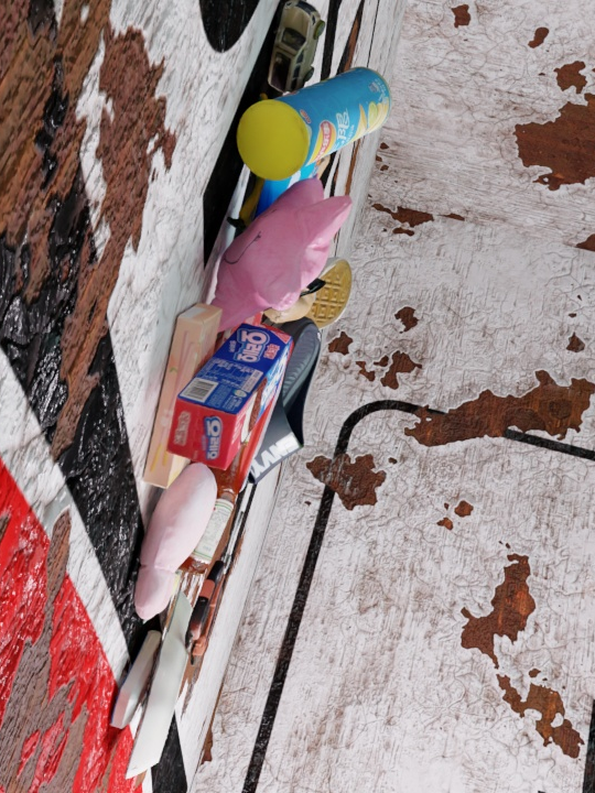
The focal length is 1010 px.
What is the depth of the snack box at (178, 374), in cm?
91.9
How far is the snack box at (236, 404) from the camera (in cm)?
91.3
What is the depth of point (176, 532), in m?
0.968
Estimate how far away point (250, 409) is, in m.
1.122
